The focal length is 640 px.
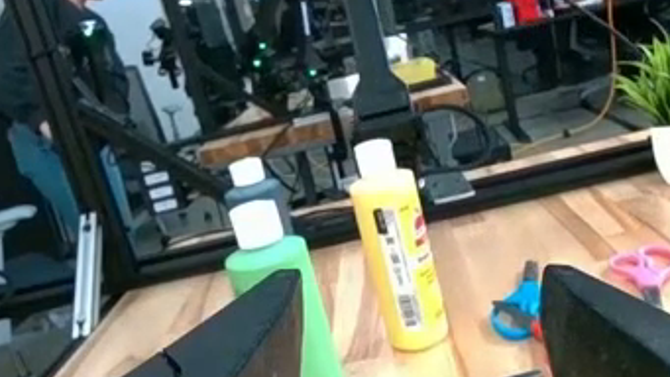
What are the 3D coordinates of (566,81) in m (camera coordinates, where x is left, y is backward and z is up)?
(-1.495, -4.034, 0.689)

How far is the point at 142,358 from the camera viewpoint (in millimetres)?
611

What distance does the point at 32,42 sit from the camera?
2.420ft

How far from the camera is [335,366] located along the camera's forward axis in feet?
1.33

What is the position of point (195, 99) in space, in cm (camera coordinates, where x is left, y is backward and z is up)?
(45.5, -215.0, 29.4)

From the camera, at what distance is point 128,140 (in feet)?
2.51

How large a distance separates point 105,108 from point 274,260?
48.7 cm

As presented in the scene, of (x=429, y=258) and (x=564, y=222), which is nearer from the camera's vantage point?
(x=429, y=258)

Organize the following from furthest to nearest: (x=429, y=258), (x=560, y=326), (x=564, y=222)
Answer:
(x=564, y=222)
(x=429, y=258)
(x=560, y=326)

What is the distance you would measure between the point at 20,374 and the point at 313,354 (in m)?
0.45

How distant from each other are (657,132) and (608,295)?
0.66m

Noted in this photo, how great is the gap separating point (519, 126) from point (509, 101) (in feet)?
0.57

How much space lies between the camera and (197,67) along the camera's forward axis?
2.18 m

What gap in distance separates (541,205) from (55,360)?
545 millimetres

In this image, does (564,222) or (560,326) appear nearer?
(560,326)

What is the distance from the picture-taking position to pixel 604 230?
615 millimetres

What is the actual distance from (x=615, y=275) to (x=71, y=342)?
1.807 ft

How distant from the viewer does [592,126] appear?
155.64 inches

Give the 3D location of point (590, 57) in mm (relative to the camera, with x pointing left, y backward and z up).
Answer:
(-1644, -4018, 840)

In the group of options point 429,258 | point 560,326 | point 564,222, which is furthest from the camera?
point 564,222

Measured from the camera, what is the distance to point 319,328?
0.40 meters

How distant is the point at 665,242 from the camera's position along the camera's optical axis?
556 millimetres
